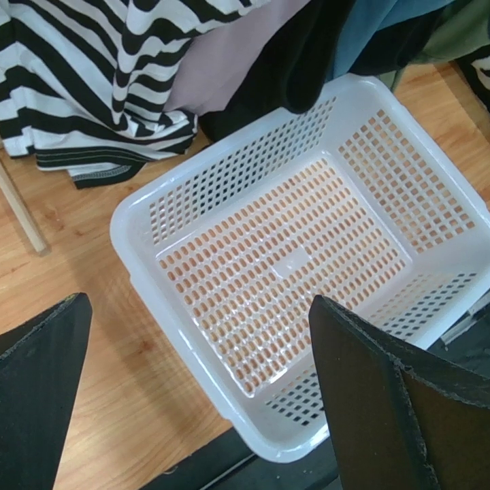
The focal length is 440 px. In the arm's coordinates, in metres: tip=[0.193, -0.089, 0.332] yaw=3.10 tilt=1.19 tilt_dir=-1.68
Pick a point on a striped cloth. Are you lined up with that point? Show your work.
Striped cloth: pixel (88, 118)
Going straight down, the gripper lands at: (145, 361)
Offset right in the picture ~ -0.071 m
Offset up in the picture ~ 0.213 m
Picture right, in the arm's axes = (cos(yaw), sin(yaw)) = (cos(3.10), sin(3.10)) = (-0.999, 0.042)
Picture up, in the arm's axes = (-sin(yaw), cos(yaw)) = (-0.042, -0.999)
Move = offset right * picture right + offset up * picture up = -0.071 * (-0.999, 0.042) + 0.213 * (-0.042, -0.999) = (0.062, -0.216) m
New position = tip + move = (0.193, -0.089) + (0.062, -0.216) = (0.255, -0.305) m
Length of the move = sqrt(0.062**2 + (-0.216)**2) = 0.225 m
Lined up (within 0.02 m)? 0.225 >= 0.02, so no
